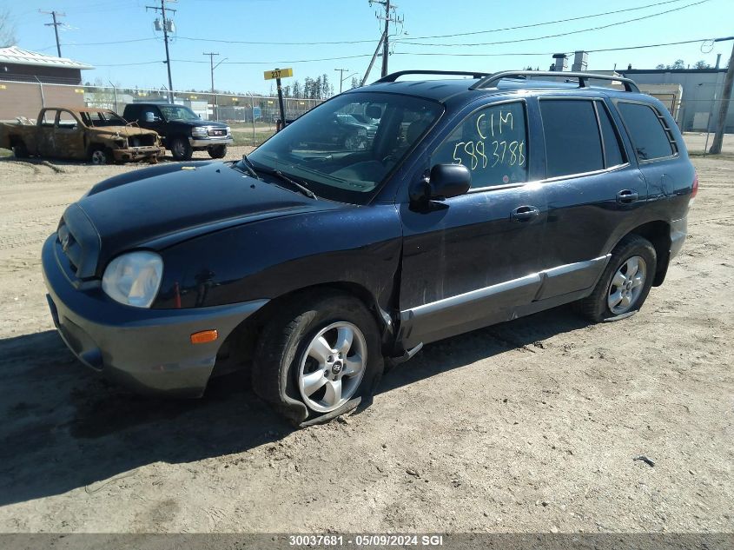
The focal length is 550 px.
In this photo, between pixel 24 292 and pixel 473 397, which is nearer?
pixel 473 397

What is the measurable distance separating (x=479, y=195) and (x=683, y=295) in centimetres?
352

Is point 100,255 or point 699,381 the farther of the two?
point 699,381

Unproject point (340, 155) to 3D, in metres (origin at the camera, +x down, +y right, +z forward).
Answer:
(-0.79, -0.18, 3.65)

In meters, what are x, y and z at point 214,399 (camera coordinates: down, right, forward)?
(0.77, -0.94, 3.40)

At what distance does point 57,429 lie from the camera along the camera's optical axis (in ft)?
9.82

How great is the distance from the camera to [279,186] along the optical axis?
3.37 m

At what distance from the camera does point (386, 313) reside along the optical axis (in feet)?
10.7

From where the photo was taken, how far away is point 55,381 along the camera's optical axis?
3451 mm

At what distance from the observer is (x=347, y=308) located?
307 centimetres

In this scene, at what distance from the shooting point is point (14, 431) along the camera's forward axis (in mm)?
2959

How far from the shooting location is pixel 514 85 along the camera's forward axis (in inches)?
160

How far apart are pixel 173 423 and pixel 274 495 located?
0.85 m

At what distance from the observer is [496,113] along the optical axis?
12.2ft

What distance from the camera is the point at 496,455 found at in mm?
3027

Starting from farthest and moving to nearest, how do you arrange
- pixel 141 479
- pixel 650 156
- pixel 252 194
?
pixel 650 156, pixel 252 194, pixel 141 479

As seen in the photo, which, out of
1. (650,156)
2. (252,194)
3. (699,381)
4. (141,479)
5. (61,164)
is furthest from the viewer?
(61,164)

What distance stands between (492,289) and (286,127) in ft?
6.93

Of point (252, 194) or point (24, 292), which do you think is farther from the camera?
point (24, 292)

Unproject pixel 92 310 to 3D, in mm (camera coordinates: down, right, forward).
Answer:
(169, -1305, 2607)

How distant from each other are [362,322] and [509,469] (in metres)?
1.12

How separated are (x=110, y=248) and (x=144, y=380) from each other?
0.67 m

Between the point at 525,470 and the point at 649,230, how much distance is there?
3.11 meters
